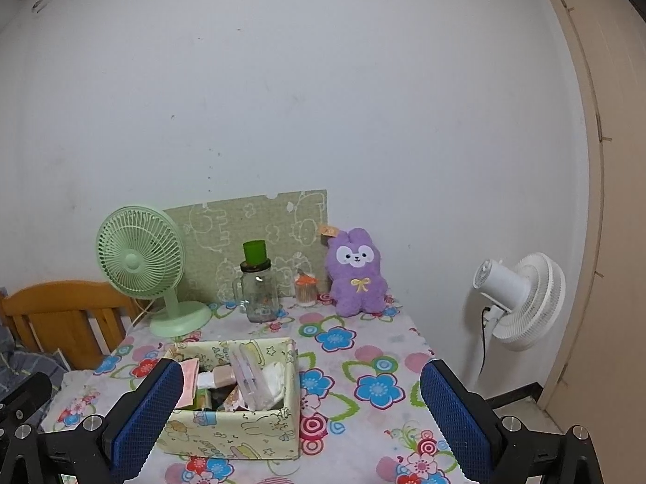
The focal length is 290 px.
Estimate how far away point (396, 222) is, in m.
0.74
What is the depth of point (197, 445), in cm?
29.9
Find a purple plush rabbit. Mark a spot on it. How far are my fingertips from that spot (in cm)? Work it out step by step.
Where the fingertips would meet: pixel (303, 359), depth ~ 12.9 cm
Purple plush rabbit: pixel (353, 258), depth ~ 67.2 cm
Forward = object depth - fingertip depth = 67.2 - 12.9 = 54.3 cm
Right of the fingertips ~ 12.3 cm
Down from the fingertips ~ -8.8 cm
Distance = sqrt(forward**2 + right**2 + down**2) = sqrt(54.3**2 + 12.3**2 + (-8.8)**2) = 56.4 cm
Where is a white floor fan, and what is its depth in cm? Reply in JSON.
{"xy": [527, 295], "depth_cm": 59.4}
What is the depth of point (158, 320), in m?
0.68
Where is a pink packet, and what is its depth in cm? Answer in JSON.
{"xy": [191, 367], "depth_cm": 38.6}
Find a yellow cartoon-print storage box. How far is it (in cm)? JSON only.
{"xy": [263, 434], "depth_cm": 29.0}
